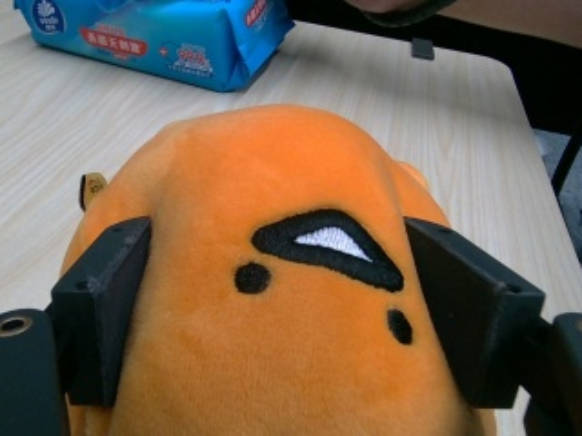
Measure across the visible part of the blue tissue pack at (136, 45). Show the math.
True span ≈ 20.4 cm
Endpoints: (42, 45), (279, 45)
Span in pixels = 279 − 42 = 237 px
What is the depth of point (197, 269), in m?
0.077
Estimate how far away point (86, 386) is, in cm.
7.0
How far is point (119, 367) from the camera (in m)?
0.075
